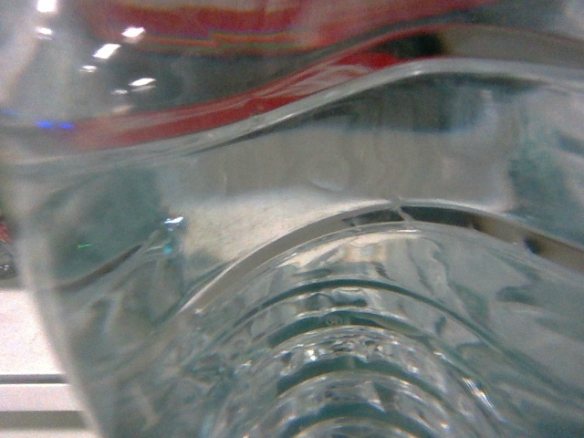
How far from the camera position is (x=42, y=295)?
0.242 meters

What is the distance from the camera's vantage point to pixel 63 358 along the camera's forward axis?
20.2 centimetres

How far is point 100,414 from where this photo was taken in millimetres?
180
